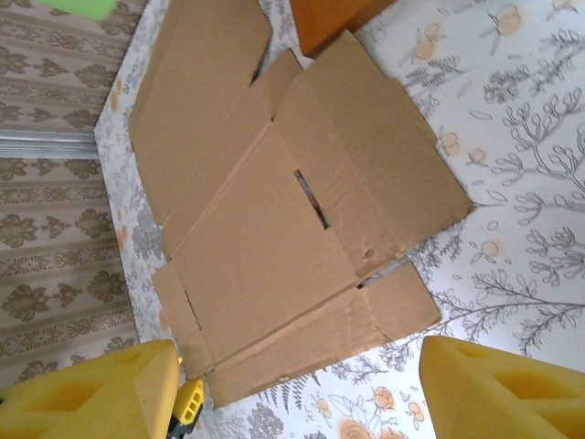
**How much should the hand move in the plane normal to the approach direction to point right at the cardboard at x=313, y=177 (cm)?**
1.6 cm to the right and 2.0 cm down

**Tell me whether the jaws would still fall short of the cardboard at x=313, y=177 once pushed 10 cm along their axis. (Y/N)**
Y

